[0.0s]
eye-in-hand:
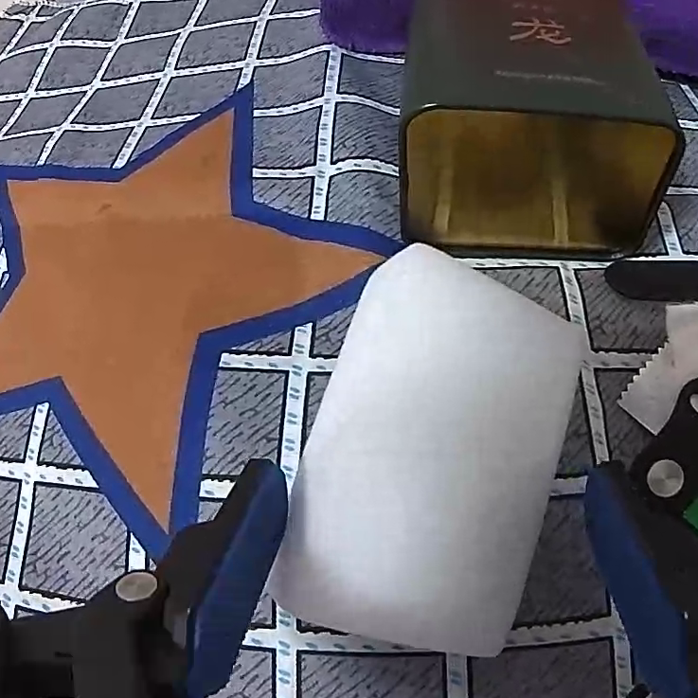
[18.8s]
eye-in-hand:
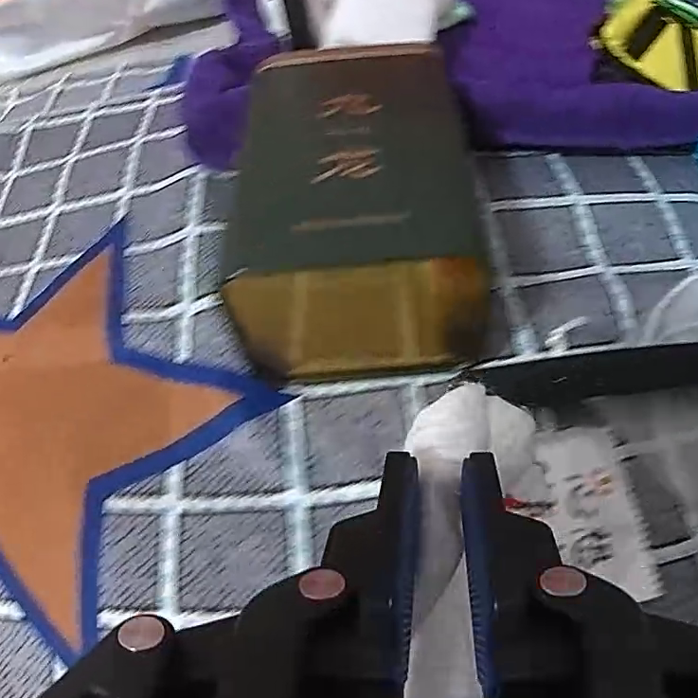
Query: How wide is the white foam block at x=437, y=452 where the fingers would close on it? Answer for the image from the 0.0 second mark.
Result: 49 mm
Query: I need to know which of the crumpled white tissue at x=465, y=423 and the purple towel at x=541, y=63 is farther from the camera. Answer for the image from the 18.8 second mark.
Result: The purple towel
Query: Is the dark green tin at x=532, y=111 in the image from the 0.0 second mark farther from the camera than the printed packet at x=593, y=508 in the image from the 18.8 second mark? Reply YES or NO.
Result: NO
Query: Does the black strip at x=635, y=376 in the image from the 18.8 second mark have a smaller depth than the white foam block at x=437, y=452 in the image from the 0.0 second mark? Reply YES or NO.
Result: NO
